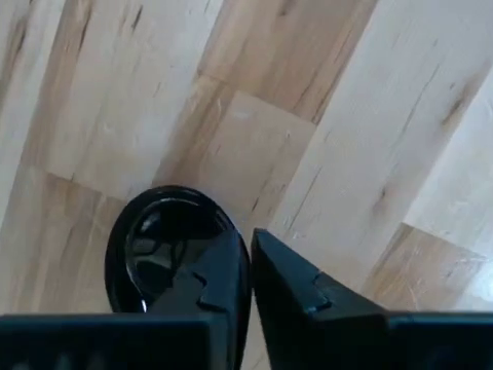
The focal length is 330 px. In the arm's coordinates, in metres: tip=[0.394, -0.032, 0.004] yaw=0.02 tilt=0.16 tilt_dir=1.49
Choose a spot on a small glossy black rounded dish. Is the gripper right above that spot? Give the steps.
Small glossy black rounded dish: pixel (163, 242)
Going straight down, the gripper lands at: (244, 230)
Gap right in the image ≈ -0.028 m
Gap up in the image ≈ -0.001 m
Image right, in the arm's axes = (cos(yaw), sin(yaw)) = (cos(0.02), sin(0.02)) = (1.000, 0.020)
Image up, in the arm's axes = (-sin(yaw), cos(yaw)) = (-0.020, 1.000)
Move = gap right × image right + gap up × image up = -0.028 × (1.000, 0.020) + (-0.001) × (-0.020, 1.000) = (-0.028, -0.002) m
Goal = tip + move = (0.394, -0.032) + (-0.028, -0.002) = (0.366, -0.034) m
Distance to move = √((-0.028)² + (-0.002)²) = 0.028 m
Lined up (within 0.02 m)? 0.028 ≥ 0.02, so no
